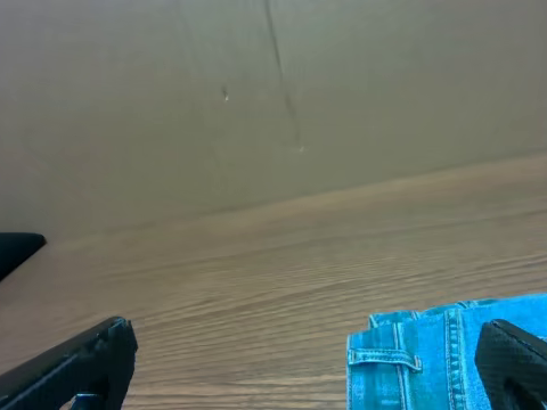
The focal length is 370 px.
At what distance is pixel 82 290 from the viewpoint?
0.58 metres

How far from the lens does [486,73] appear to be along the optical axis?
51.4 centimetres

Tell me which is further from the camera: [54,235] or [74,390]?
[54,235]

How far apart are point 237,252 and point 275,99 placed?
0.25 metres

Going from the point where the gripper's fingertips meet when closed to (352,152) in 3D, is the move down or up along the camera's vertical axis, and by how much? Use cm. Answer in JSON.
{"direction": "up", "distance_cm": 12.3}

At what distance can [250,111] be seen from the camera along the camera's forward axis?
616 mm

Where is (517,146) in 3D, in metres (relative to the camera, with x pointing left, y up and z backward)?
(-0.383, 0.092, -0.544)

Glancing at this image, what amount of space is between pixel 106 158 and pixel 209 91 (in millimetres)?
245

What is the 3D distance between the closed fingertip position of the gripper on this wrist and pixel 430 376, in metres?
0.19

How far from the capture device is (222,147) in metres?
0.65

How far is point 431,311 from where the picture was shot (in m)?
0.30

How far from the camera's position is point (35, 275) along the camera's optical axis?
696 millimetres

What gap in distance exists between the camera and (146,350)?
0.41 metres

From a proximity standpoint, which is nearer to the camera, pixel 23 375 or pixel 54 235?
pixel 23 375

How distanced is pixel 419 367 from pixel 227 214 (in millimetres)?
479

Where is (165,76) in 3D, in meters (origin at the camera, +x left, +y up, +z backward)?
(0.175, 0.211, -0.622)

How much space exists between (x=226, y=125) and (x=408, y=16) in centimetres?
32.8

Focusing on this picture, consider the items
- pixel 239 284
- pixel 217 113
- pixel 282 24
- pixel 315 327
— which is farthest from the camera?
pixel 217 113

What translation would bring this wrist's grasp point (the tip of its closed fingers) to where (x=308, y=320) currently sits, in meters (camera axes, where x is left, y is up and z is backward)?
(-0.028, -0.082, -0.276)

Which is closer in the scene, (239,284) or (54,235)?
(239,284)

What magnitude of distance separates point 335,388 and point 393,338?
0.07 meters

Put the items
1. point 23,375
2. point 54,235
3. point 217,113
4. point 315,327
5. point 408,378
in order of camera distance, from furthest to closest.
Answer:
point 54,235, point 217,113, point 315,327, point 408,378, point 23,375

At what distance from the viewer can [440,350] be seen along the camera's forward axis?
25.2cm

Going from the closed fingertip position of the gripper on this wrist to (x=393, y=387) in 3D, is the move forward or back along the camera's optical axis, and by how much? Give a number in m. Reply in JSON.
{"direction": "forward", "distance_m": 0.139}

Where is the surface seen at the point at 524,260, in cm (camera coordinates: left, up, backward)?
(-24.9, -5.5, -34.4)

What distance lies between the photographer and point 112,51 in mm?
623

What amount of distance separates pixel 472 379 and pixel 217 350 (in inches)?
9.38
